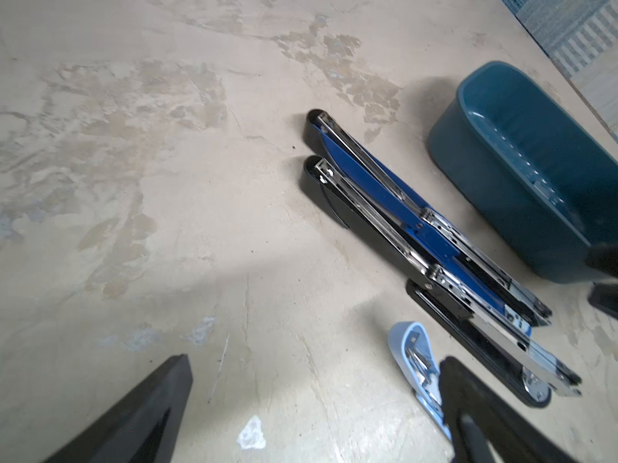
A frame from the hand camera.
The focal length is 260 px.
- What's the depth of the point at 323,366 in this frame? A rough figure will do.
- 194 mm
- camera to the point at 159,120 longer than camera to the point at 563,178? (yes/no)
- no
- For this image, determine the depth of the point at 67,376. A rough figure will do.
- 155 mm
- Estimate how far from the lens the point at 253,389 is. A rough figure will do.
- 178 mm
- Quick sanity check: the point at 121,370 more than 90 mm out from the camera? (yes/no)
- yes
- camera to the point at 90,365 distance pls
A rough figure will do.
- 159 mm
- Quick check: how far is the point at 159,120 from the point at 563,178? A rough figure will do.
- 480 mm
